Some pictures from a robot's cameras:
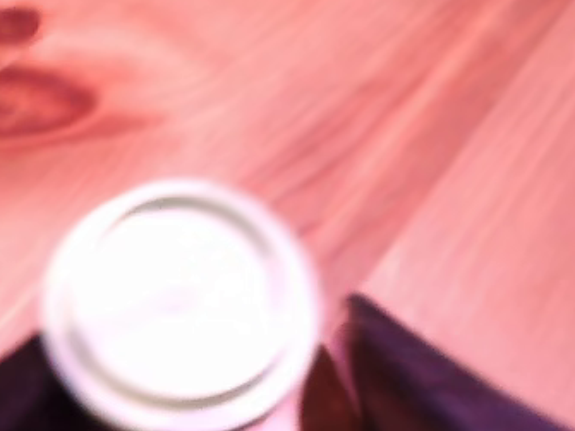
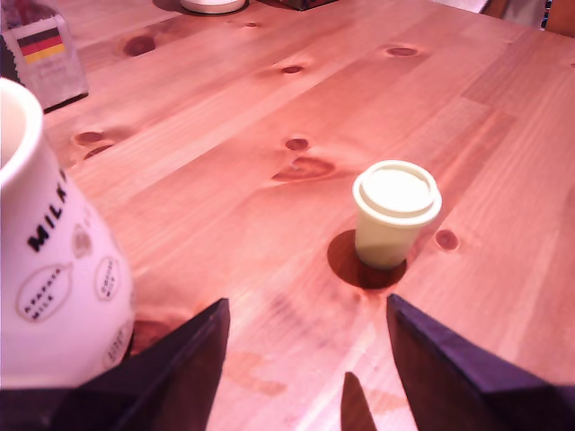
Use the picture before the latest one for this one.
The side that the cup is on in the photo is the left.
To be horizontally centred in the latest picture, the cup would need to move left.
